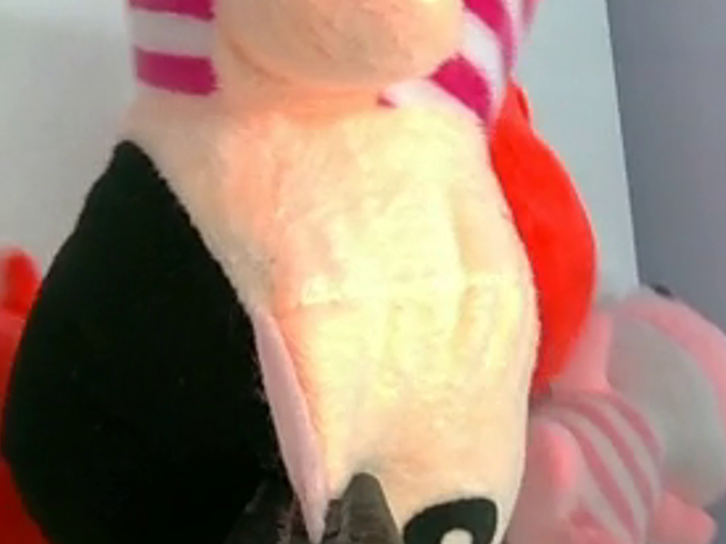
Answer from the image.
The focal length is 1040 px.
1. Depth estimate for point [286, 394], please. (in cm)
13.5 cm
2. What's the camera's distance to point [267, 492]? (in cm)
13.0 cm
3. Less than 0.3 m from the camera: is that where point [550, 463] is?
no
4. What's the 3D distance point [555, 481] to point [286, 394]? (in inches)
13.0 in
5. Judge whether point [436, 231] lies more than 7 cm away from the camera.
yes
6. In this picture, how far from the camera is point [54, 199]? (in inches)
12.6 in
